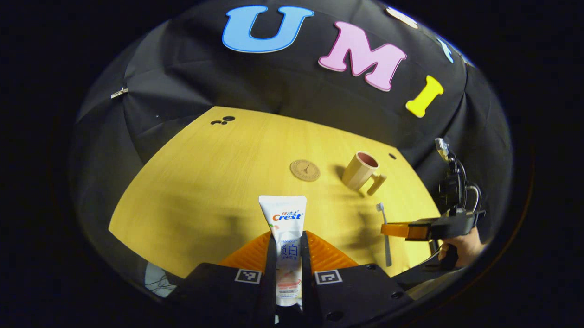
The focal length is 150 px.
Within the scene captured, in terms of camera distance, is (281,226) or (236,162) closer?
(281,226)

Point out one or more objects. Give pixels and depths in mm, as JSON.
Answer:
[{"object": "white toothpaste tube", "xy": [285, 230], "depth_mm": 113}, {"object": "wooden desktop", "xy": [202, 183], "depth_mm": 297}, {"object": "cup", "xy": [360, 171], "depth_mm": 365}]

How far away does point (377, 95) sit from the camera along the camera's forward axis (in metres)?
0.519

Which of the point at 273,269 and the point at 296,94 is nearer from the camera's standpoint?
the point at 273,269

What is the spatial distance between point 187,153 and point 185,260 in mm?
325

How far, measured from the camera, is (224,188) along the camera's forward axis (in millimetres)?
305

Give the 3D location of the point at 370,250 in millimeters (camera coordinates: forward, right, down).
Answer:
(255, 185, 228)

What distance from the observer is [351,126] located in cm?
68.3

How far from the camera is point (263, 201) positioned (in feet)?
0.342

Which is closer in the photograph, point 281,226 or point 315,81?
point 281,226

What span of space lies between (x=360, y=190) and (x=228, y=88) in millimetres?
690

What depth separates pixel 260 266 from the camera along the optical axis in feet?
0.237

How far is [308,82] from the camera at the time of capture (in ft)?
1.705

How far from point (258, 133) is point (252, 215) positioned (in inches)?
13.80

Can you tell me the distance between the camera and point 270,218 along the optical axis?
0.108 m

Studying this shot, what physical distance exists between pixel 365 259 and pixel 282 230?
0.908 ft

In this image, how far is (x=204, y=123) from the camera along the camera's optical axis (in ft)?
1.619

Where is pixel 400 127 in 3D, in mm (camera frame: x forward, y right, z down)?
(624, 588, -232)
